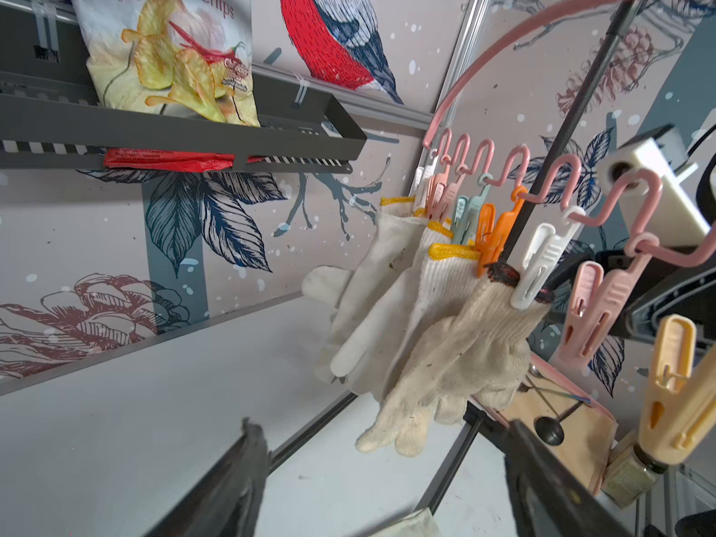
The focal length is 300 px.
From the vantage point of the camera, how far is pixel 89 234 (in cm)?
46.1

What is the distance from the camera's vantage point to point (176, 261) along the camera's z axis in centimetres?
56.0

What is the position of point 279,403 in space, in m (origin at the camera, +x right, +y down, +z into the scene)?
(-0.123, 0.202, 0.504)

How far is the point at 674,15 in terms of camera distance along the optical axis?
47.3 cm

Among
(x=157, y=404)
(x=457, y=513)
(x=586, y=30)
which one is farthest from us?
(x=586, y=30)

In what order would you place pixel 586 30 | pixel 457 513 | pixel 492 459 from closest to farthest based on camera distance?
pixel 457 513, pixel 492 459, pixel 586 30

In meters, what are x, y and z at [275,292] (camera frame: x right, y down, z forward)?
(-0.193, 0.053, 0.749)

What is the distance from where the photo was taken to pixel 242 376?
531mm

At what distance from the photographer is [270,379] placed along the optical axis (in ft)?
1.76

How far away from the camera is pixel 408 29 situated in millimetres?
628

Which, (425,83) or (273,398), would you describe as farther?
(425,83)

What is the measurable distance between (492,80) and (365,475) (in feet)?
2.67

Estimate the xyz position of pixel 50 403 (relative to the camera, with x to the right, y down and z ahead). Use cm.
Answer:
(-39.8, 16.4, 43.5)

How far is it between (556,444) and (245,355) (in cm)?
59.4

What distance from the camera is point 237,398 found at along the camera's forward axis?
0.50 meters

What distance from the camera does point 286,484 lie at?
0.41 meters

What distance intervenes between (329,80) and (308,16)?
102 millimetres

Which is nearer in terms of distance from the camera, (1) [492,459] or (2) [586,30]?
(1) [492,459]

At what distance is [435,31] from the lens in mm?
668

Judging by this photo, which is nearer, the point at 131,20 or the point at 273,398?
the point at 131,20

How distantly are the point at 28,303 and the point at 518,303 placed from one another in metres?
0.61

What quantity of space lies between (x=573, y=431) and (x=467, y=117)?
0.71m

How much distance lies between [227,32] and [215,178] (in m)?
0.26
